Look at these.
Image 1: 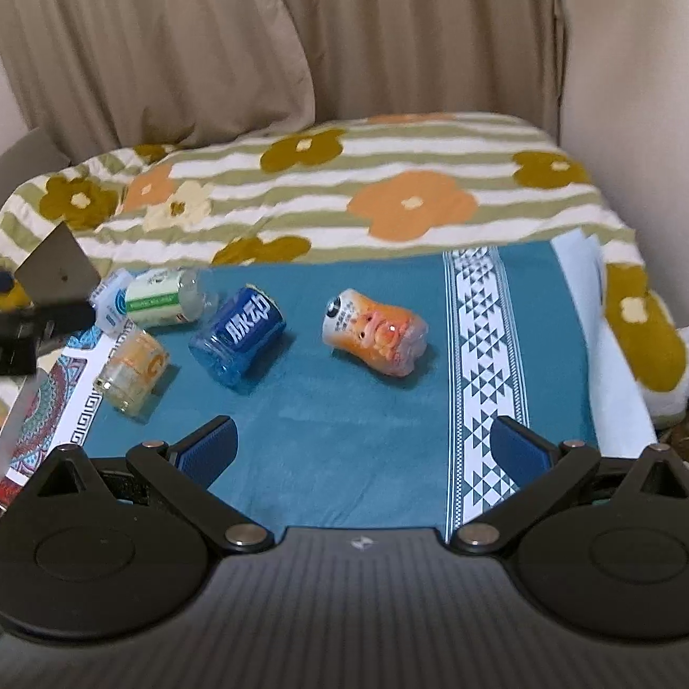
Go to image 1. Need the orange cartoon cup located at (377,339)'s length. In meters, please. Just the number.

0.095

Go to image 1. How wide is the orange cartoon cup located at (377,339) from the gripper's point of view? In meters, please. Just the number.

0.054

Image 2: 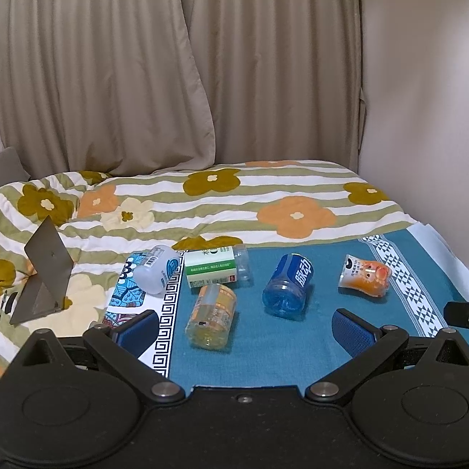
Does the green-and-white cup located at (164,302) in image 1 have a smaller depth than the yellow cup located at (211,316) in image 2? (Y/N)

N

